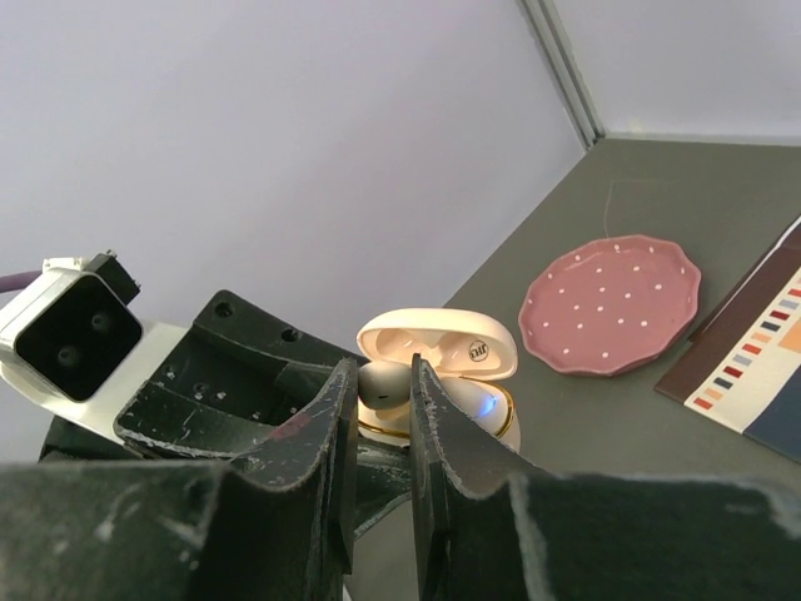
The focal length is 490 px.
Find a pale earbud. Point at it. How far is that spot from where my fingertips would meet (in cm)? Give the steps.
Where the fingertips would meet: at (387, 371), depth ≈ 14.9 cm
Pale earbud: at (384, 381), depth ≈ 14.1 cm
Ahead = object depth - fingertip depth = 14.1 - 14.9 = -0.8 cm
Right of the fingertips ≈ -0.1 cm
Down from the fingertips ≈ 0.2 cm
Total distance = √(ahead² + right² + down²) = √((-0.8)² + (-0.1)² + 0.2²) = 0.8 cm
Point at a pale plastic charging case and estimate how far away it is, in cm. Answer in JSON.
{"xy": [466, 344], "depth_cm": 15.0}
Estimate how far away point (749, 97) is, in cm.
59.1
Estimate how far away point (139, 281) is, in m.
0.590
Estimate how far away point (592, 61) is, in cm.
72.9
